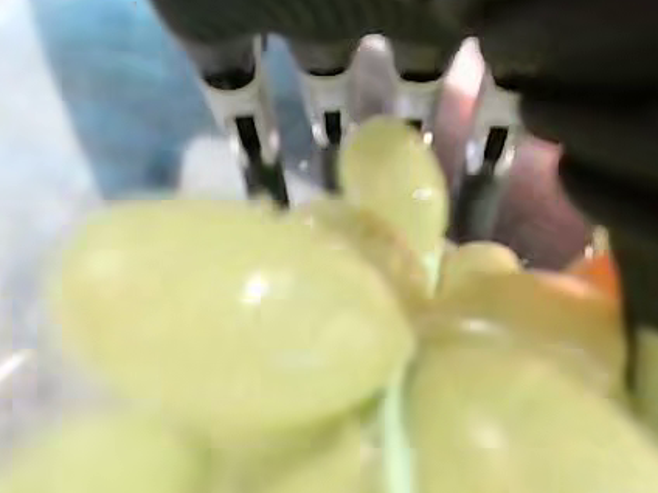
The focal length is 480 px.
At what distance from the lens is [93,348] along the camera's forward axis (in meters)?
0.06

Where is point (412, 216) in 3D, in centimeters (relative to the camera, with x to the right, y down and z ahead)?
(1.5, -0.5, 8.7)

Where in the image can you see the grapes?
(328, 410)

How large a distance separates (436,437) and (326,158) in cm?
7.4

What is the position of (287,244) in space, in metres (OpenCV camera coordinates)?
(-0.005, 0.000, 0.066)

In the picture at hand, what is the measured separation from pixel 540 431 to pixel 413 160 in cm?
5.2

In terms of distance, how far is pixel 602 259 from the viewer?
66 millimetres

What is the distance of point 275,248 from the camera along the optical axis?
0.213 feet

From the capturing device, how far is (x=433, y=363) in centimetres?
6.6

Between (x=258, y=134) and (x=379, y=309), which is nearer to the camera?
(x=379, y=309)

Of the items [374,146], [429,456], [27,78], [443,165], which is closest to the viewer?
[429,456]

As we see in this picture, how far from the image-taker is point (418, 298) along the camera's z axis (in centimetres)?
7.3

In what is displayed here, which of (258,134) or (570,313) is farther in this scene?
(258,134)

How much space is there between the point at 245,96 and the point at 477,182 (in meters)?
0.07

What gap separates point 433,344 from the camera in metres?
0.07

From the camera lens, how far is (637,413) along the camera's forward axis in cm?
5.7

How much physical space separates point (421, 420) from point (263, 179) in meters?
0.07

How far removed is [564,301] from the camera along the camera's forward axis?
0.06 m
